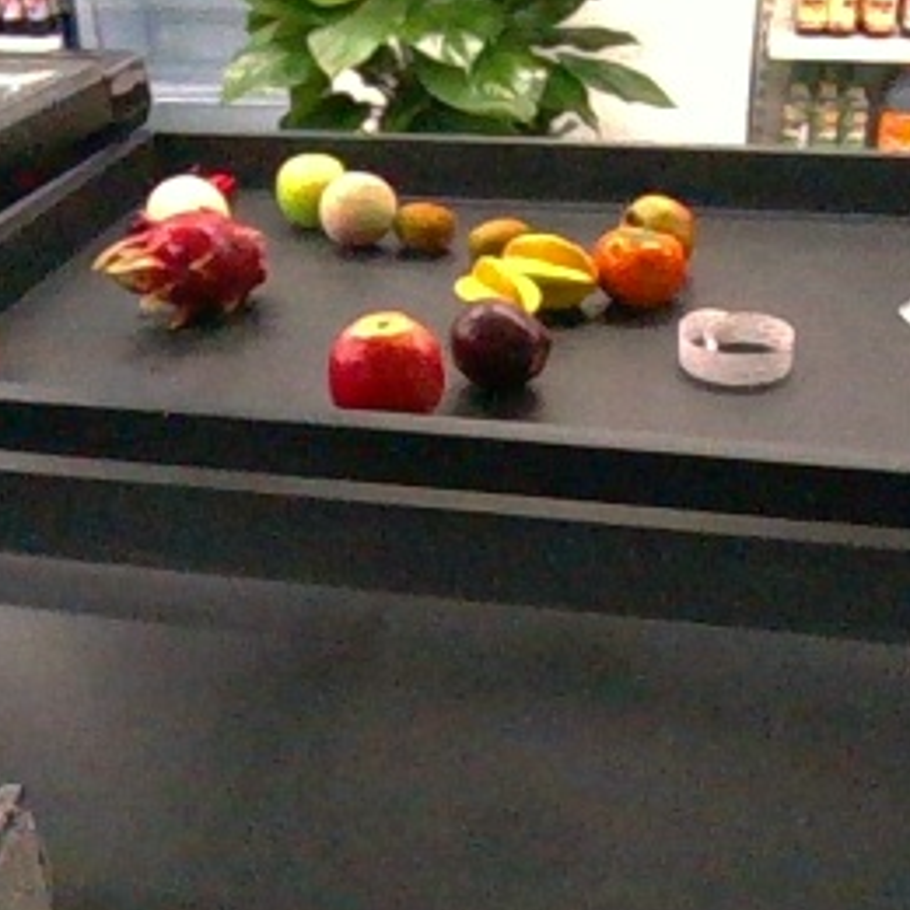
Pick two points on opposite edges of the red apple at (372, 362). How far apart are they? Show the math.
True span ~ 8.8 cm
Edge pixels: (330, 362), (442, 362)
Span in pixels = 442 - 330 = 112 px
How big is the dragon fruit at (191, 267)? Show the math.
True span ~ 13.4 cm
Edge pixels: (126, 287), (264, 247)
Span in pixels = sqrt((264 - 126)**2 + (287 - 247)**2) = 144 px
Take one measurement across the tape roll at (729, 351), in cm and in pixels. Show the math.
True span ~ 9.4 cm
Edge pixels: (680, 348), (792, 348)
Span in pixels = 792 - 680 = 112 px
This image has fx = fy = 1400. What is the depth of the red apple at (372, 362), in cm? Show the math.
Distance from the camera = focal length * true span / span in pixels = 1400 * 8.8 / 112 = 110.0 cm
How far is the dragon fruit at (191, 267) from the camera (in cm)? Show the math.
Distance from the camera = focal length * true span / span in pixels = 1400 * 13.4 / 144 = 130.3 cm
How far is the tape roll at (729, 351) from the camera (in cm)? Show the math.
Distance from the camera = focal length * true span / span in pixels = 1400 * 9.4 / 112 = 117.5 cm
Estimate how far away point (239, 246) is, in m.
1.30
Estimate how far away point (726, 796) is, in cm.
73.9
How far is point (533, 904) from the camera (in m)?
0.68
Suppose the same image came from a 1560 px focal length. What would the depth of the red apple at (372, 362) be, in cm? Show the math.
Distance from the camera = focal length * true span / span in pixels = 1560 * 8.8 / 112 = 122.6 cm
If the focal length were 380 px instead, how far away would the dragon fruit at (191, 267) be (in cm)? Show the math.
Distance from the camera = focal length * true span / span in pixels = 380 * 13.4 / 144 = 35.4 cm
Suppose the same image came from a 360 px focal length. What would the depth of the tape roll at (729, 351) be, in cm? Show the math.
Distance from the camera = focal length * true span / span in pixels = 360 * 9.4 / 112 = 30.2 cm
